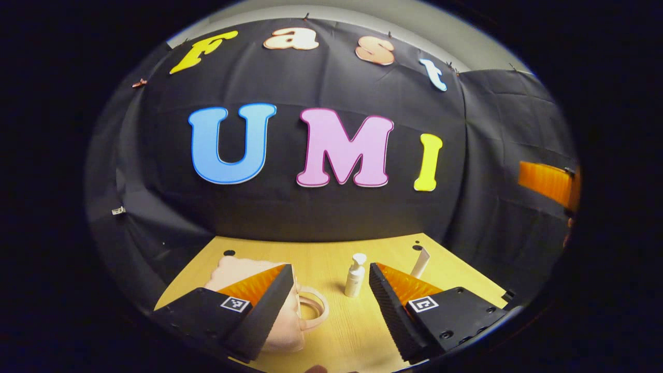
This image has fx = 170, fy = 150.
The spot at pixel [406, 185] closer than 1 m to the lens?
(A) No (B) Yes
(B) Yes
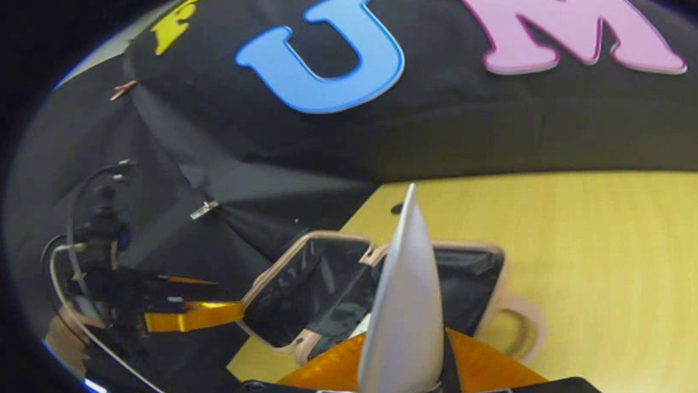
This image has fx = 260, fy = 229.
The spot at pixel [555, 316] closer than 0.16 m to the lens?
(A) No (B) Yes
(A) No
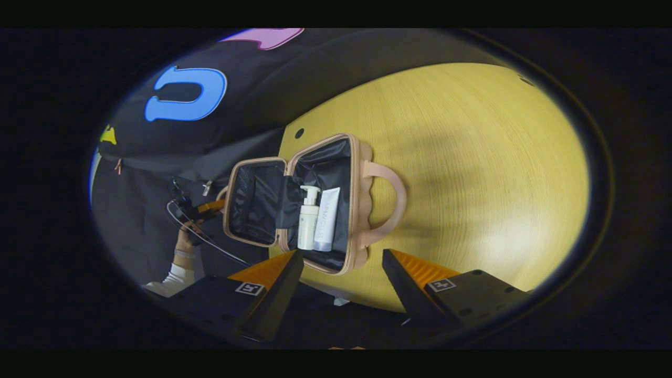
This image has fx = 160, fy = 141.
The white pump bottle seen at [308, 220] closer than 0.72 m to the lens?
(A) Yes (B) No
(A) Yes
